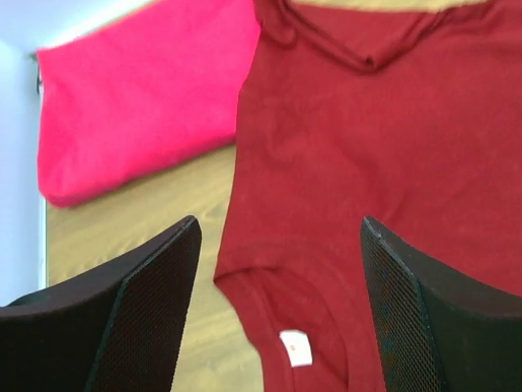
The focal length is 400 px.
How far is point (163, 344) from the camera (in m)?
0.110
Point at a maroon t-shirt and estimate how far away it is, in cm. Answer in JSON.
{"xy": [454, 151], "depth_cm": 32.3}
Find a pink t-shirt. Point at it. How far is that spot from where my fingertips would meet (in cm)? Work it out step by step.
Where the fingertips would meet: at (277, 226), depth ≈ 14.9 cm
Pink t-shirt: at (140, 101), depth ≈ 41.6 cm
Ahead = object depth - fingertip depth = 41.6 - 14.9 = 26.7 cm
Right of the fingertips ≈ -15.6 cm
Down from the fingertips ≈ -9.8 cm
Straight-line distance = √(ahead² + right² + down²) = √(26.7² + (-15.6)² + (-9.8)²) = 32.4 cm
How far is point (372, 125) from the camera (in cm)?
35.2
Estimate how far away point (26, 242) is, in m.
0.463
